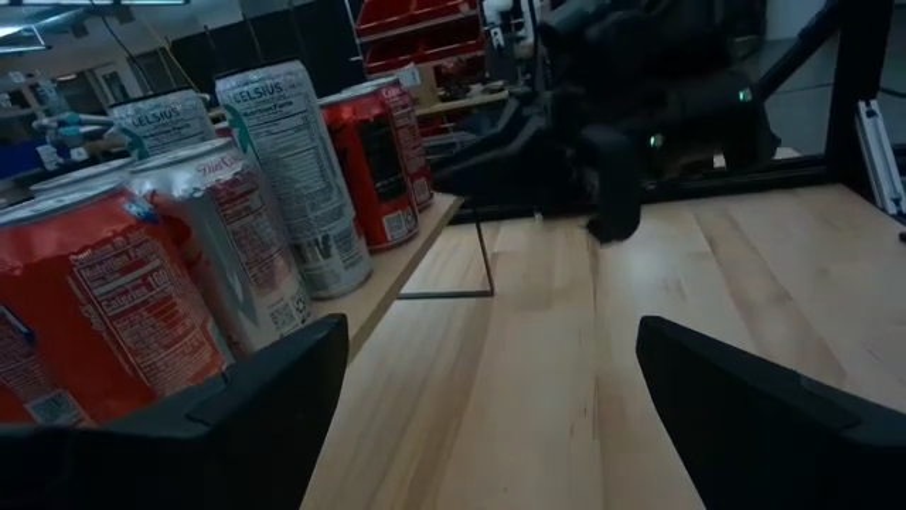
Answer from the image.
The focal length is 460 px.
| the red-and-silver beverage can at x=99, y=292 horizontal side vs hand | Left |
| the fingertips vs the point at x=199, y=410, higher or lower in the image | Higher |
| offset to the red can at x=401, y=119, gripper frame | Left: 58 millimeters, then up: 34 millimeters, then forward: 314 millimeters |
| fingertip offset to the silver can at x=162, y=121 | Left: 205 millimeters, then up: 39 millimeters, then forward: 215 millimeters |
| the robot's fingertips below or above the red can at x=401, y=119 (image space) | Below |
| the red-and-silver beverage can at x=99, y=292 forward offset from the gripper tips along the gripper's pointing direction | 67 millimeters |
